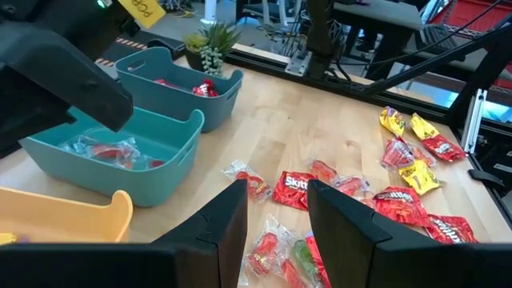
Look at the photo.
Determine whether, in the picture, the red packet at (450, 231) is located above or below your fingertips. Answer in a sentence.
In the picture, the red packet at (450, 231) is below the fingertips.
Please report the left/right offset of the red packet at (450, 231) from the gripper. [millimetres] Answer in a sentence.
The lateral move that lines the hand up with the red packet at (450, 231) is 257 mm right.
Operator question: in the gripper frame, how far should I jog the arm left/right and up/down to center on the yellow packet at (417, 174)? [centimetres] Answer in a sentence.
The in-plane displacement from the gripper axis to the yellow packet at (417, 174) amounts to 25.9 cm right and 13.9 cm down.
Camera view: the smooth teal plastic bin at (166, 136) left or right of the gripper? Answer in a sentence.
In this image, the smooth teal plastic bin at (166, 136) sits on the gripper's left.
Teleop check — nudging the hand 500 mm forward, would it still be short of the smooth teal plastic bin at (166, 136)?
No.
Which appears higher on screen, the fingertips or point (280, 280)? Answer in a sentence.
The fingertips are higher in the photo.
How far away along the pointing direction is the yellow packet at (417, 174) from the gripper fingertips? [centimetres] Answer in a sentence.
To be level with the yellow packet at (417, 174), the gripper must still advance 29.9 cm.
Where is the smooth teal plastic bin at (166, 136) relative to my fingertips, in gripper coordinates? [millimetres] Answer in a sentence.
Using the gripper's own axes, the move from the fingertips to the smooth teal plastic bin at (166, 136) is 153 mm left, 66 mm down and 284 mm forward.
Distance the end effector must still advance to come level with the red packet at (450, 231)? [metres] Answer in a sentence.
The remaining forward travel before the fingers are even with the red packet at (450, 231) is 0.199 m.
